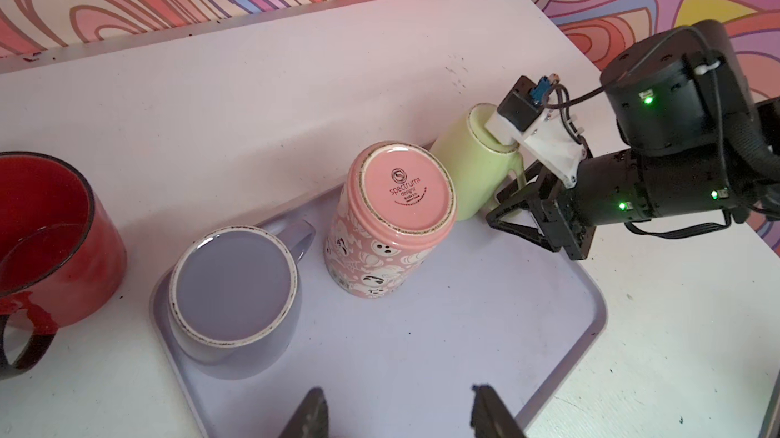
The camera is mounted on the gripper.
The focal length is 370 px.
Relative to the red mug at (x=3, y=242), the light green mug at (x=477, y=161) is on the right in the image.
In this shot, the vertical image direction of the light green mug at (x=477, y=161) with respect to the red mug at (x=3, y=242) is up.
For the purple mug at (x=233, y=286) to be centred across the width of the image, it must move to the right.
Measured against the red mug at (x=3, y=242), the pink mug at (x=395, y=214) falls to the right in the image.
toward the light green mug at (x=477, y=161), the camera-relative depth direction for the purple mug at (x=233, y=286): farther
